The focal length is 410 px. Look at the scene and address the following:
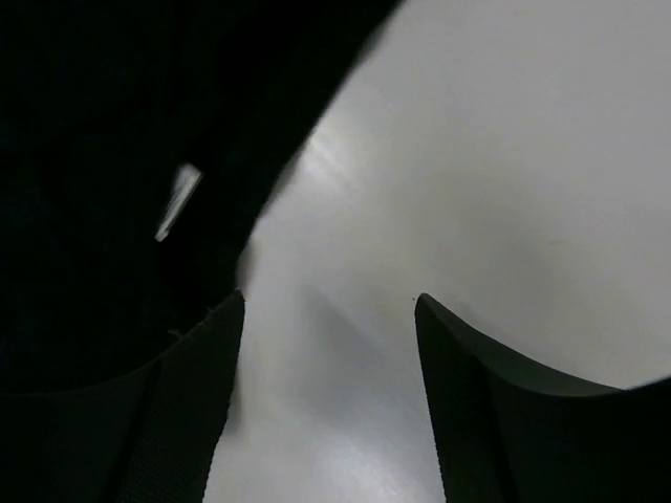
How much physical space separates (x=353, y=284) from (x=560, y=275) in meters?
0.099

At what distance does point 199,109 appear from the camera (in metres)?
0.195

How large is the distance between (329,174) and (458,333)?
0.116 meters

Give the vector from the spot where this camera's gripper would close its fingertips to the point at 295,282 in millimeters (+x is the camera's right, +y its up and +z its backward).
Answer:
(-19, 2, -58)

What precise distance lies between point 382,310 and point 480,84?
116mm

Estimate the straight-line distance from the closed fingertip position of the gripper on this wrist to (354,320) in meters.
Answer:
0.061

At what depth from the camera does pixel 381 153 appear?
19.4 cm

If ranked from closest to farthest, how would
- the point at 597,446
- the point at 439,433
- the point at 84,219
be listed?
1. the point at 597,446
2. the point at 439,433
3. the point at 84,219

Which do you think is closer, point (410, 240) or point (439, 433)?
point (439, 433)

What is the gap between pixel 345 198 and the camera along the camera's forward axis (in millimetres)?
199

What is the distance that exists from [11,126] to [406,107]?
19.6 cm

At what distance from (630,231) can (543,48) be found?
0.304ft

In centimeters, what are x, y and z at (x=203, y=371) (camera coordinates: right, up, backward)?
(-3.7, -3.2, -10.8)

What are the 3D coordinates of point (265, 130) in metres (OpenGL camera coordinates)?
(-0.038, 0.056, -0.196)

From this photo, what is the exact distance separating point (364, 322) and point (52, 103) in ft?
0.624

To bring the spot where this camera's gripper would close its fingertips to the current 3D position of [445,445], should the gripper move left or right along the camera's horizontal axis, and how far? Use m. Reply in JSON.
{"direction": "right", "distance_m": 0.031}

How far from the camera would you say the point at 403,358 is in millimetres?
207

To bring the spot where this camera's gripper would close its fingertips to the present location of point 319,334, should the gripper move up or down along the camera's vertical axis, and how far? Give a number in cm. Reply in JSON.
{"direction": "down", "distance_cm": 2.5}

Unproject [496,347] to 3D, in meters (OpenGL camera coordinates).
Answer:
(0.035, -0.023, -0.095)

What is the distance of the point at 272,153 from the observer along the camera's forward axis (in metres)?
0.197

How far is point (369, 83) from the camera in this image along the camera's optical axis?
191mm

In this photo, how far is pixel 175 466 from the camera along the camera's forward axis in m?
0.091

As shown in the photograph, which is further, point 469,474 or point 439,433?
point 439,433

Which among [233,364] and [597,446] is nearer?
[597,446]

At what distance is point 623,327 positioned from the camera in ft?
0.642

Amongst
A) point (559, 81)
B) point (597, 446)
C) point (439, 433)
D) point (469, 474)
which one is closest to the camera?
point (597, 446)

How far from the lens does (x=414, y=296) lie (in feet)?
0.664
